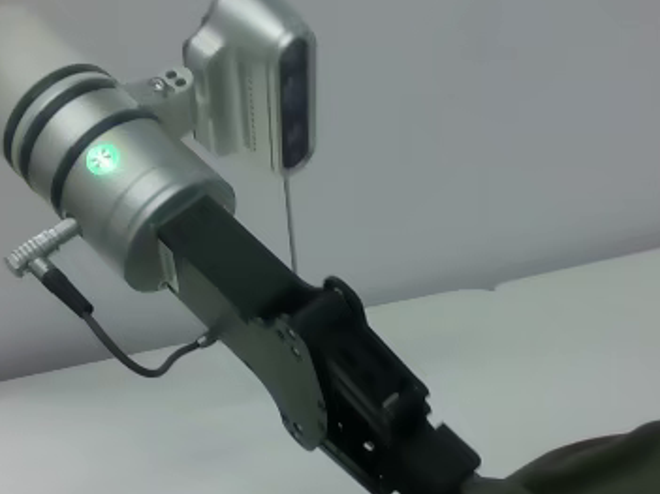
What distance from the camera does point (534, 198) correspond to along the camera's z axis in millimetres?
1012

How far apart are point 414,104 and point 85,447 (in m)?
0.406

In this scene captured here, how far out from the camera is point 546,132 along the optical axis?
100.1 centimetres

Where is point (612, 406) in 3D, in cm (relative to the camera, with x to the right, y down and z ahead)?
(17.1, 9.7, 70.0)

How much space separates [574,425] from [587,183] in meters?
0.393

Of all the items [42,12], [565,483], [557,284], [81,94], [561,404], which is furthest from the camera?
[557,284]

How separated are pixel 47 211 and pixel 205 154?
0.129 m

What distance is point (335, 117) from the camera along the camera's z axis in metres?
0.925

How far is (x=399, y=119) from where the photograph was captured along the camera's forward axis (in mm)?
947

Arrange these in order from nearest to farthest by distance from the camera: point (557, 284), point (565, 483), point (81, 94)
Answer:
point (81, 94)
point (565, 483)
point (557, 284)

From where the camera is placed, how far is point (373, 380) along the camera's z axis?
443 millimetres

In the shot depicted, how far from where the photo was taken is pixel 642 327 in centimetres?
84.3

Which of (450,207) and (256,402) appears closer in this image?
(256,402)

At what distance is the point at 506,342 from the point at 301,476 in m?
0.246

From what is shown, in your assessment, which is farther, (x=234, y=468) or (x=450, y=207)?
(x=450, y=207)

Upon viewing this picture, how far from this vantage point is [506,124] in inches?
38.78

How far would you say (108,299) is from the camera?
89.2 cm

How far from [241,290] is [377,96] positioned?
495mm

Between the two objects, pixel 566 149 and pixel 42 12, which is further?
pixel 566 149

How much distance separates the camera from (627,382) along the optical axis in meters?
0.740

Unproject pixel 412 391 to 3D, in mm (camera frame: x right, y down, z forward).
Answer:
(32, 56, 443)

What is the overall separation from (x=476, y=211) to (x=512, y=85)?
11.1cm

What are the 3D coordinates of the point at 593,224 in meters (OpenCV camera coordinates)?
(0.237, -0.020, 1.041)
